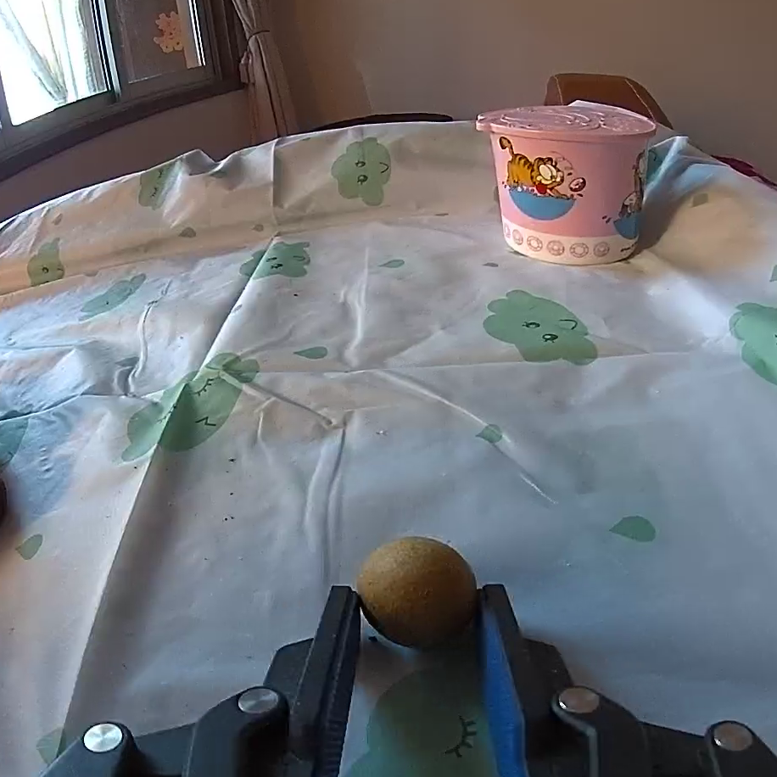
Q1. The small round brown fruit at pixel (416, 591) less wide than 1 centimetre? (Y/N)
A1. N

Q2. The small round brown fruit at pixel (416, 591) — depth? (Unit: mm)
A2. I'd say 109 millimetres.

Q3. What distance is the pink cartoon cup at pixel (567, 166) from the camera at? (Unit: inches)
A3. The depth is 9.0 inches.

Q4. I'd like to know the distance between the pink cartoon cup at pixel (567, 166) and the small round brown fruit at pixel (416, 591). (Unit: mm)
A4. Around 231 millimetres, point to point.

